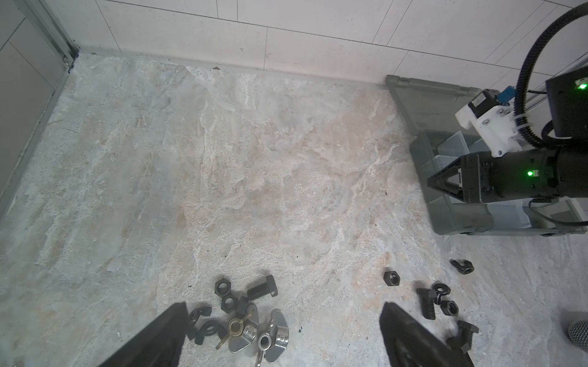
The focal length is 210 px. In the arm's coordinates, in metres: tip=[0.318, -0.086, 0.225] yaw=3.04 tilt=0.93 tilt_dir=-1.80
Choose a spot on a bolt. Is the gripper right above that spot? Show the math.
Bolt: at (266, 288)
Going straight down, the gripper lands at: (254, 307)
Error right in the image ≈ 0.014 m
Error up in the image ≈ 0.021 m
Image right, in the arm's axes = (cos(yaw), sin(yaw)) = (cos(3.04), sin(3.04)) = (-0.995, 0.101)
Image up, in the arm's axes = (-sin(yaw), cos(yaw)) = (-0.101, -0.995)
Move = error right · image right + error up · image up = 0.014 · (-0.995, 0.101) + 0.021 · (-0.101, -0.995) = (-0.016, -0.019) m
Target = tip + move = (0.318, -0.086) + (-0.016, -0.019) = (0.302, -0.105) m
Length of the move = √((-0.016)² + (-0.019)²) = 0.025 m
Lined up (within 0.02 m)? 0.025 ≥ 0.02, so no
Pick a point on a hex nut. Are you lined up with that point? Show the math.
Hex nut: at (390, 276)
Going straight down, the gripper lands at: (254, 307)
Error right in the image ≈ 0.218 m
Error up in the image ≈ 0.039 m
Image right, in the arm's axes = (cos(yaw), sin(yaw)) = (cos(3.04), sin(3.04)) = (-0.995, 0.101)
Image up, in the arm's axes = (-sin(yaw), cos(yaw)) = (-0.101, -0.995)
Move = error right · image right + error up · image up = 0.218 · (-0.995, 0.101) + 0.039 · (-0.101, -0.995) = (-0.221, -0.017) m
Target = tip + move = (0.318, -0.086) + (-0.221, -0.017) = (0.097, -0.103) m
Length of the move = √((-0.221)² + (-0.017)²) = 0.222 m
Lined up (within 0.02 m)? 0.222 ≥ 0.02, so no
